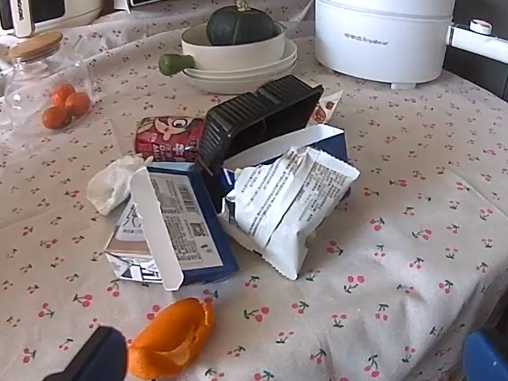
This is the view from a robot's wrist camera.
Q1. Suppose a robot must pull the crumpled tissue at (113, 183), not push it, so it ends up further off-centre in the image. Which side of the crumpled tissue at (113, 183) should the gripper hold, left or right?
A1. Left

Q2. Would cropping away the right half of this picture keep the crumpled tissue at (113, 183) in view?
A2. Yes

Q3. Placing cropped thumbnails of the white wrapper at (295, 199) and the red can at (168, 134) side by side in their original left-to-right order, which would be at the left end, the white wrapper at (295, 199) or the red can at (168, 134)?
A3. The red can

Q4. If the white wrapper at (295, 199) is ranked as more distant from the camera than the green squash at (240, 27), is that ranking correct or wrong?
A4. Wrong

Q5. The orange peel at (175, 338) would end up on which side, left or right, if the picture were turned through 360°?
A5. Left

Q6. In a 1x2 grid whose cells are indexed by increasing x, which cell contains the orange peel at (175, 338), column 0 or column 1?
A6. Column 0

